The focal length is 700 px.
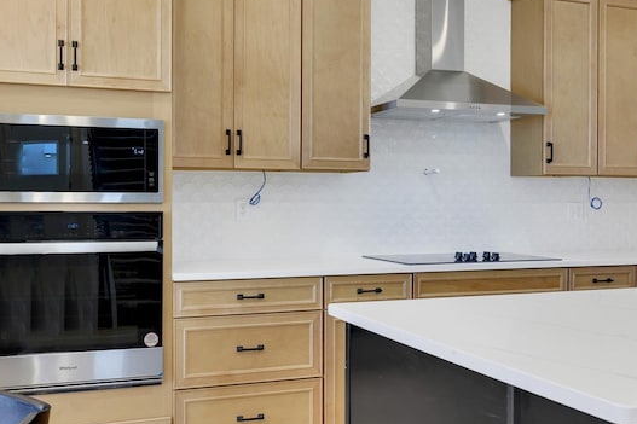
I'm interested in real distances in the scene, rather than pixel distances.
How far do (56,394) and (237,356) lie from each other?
0.79m

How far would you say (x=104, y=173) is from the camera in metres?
3.02

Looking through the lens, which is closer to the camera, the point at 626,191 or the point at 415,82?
the point at 415,82

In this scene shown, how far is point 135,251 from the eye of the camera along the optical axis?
3.05m

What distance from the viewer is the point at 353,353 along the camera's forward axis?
201 cm

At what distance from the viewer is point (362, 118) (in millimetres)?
3706

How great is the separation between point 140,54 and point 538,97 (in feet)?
7.87

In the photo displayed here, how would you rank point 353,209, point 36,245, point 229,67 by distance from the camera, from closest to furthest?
point 36,245
point 229,67
point 353,209

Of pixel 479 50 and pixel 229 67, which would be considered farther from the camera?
pixel 479 50

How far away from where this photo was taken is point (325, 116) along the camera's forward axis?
3.64m

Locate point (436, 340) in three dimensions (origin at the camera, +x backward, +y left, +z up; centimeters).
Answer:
(-150, -25, -28)

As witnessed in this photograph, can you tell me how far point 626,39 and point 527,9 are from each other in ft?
2.19

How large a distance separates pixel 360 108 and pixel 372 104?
0.21 m

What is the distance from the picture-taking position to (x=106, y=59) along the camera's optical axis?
303 centimetres

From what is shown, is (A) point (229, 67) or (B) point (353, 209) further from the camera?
(B) point (353, 209)

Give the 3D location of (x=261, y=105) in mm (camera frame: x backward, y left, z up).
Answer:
(-3528, 287, 538)

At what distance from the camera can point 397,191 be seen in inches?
165

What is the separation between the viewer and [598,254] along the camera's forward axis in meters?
4.32

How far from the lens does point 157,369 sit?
10.1 feet

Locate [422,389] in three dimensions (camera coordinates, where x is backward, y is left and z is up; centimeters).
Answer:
(-165, -25, -42)

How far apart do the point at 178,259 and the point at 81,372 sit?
906mm

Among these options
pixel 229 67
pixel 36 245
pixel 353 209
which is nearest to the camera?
pixel 36 245

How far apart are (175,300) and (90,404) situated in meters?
0.56
